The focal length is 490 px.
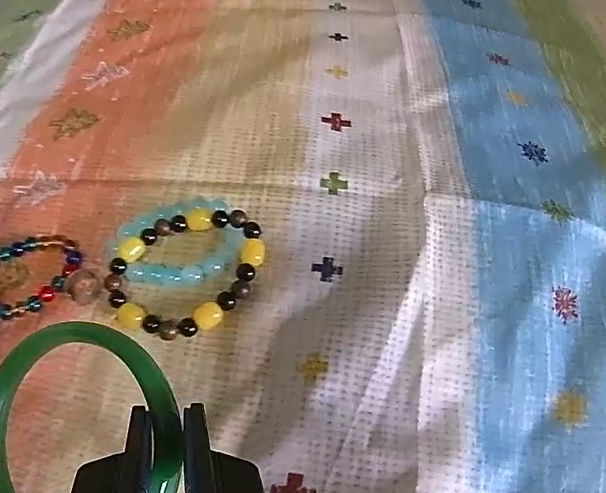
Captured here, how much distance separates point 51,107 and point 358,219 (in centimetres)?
26.0

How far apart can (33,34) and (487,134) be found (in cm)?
43.8

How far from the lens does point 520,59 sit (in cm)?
39.3

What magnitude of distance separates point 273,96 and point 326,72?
5.2 centimetres

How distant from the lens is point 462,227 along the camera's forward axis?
0.273 meters

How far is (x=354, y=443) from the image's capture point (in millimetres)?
204

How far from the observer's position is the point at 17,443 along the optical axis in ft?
0.633

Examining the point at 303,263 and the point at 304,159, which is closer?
the point at 303,263

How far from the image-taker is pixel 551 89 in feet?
1.212

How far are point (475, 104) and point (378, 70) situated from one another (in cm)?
7.9

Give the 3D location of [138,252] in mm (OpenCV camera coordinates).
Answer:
(-89, 3, 253)

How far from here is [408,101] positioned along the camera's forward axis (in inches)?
13.42

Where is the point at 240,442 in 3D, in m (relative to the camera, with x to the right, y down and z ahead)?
(-0.025, 0.087, 0.205)

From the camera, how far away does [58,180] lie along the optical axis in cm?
29.7

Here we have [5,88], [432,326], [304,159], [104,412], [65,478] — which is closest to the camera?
[65,478]

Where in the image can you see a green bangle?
(10,380)

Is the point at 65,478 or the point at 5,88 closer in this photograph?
the point at 65,478

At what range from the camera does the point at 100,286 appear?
0.250 metres
